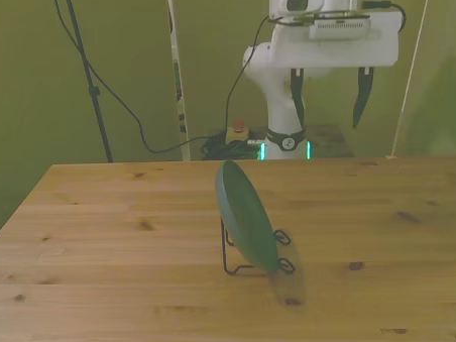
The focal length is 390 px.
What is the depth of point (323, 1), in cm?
57.2
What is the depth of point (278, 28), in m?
0.61
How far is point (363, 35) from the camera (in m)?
0.60
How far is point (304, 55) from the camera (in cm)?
62.1
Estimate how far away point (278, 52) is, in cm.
62.3
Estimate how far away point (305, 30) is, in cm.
61.1
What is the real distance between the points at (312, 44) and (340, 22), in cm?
5.1
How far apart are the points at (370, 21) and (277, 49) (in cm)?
14.3
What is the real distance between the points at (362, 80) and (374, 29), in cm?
7.5
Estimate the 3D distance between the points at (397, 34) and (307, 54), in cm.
13.7
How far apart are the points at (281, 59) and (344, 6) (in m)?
0.12
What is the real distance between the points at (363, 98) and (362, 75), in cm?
3.7
